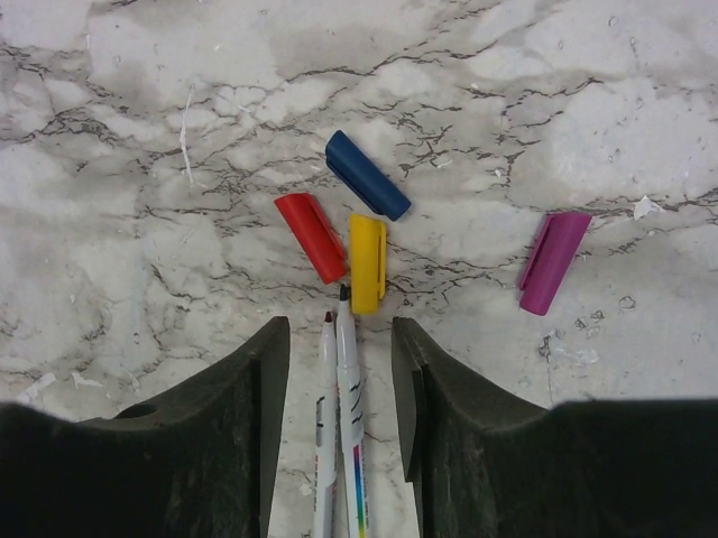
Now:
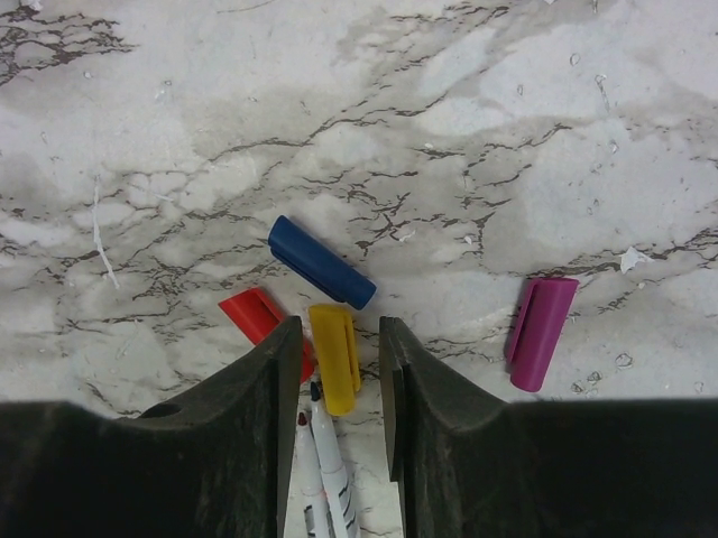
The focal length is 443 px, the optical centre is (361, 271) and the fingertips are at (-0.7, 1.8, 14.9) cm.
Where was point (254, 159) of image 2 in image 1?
[323, 83]
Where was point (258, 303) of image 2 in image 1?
[308, 207]
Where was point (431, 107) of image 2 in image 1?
[481, 52]
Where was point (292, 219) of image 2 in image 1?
[348, 136]
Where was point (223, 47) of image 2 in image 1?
out of view
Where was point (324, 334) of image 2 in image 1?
[360, 243]
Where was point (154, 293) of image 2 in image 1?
[221, 190]
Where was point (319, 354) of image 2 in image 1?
[352, 261]
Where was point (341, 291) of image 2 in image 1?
[380, 206]
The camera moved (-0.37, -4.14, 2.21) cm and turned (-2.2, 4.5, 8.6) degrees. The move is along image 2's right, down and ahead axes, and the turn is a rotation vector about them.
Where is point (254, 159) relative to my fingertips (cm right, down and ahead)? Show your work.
Same point in image 1: (323, 83)
Lens distortion: small
With the camera's turn undone = (323, 83) rotated by (2.2, -4.5, -8.6) degrees = (257, 71)
Shift in y = 71 - 159 = -88 px
Pixels from centre = 71 - 271 = -200 px
Depth = (focal length × move down - pixels from centre × move ahead) / shift = (443 × (-4.14) - (-200) × 2.21) / (-88) = (-1834.02 - (-442)) / (-88) = -1392.02 / (-88) = 15.8 cm
Right of the camera = (x - centre x) × depth / focal length = (254 - 361) × 15.8 / 443 = -3.8 cm
Down from the camera = (y - centre y) × depth / focal length = (159 - 271) × 15.8 / 443 = -4.0 cm
Offset = (right, down, depth) - fingertips = (-3.8, -4.0, 15.8) - (-0.7, 1.8, 14.9) = (-3.1, -5.8, 0.9) cm
Between the fingers? no
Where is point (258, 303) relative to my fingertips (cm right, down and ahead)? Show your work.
Same point in image 1: (308, 207)
Lens distortion: small
With the camera's turn undone = (308, 207) rotated by (2.2, -4.5, -8.6) degrees = (261, 200)
Shift in y = 200 - 303 = -103 px
Pixels from centre = 200 - 271 = -71 px
Depth = (focal length × move down - pixels from centre × move ahead) / shift = (443 × (-4.14) - (-71) × 2.21) / (-103) = (-1834.02 - (-156.91)) / (-103) = -1677.11 / (-103) = 16.3 cm
Right of the camera = (x - centre x) × depth / focal length = (258 - 361) × 16.3 / 443 = -3.8 cm
Down from the camera = (y - centre y) × depth / focal length = (303 - 271) × 16.3 / 443 = 1.2 cm
Offset = (right, down, depth) - fingertips = (-3.8, 1.2, 16.3) - (-0.7, 1.8, 14.9) = (-3.1, -0.6, 1.4) cm
Between the fingers? maybe
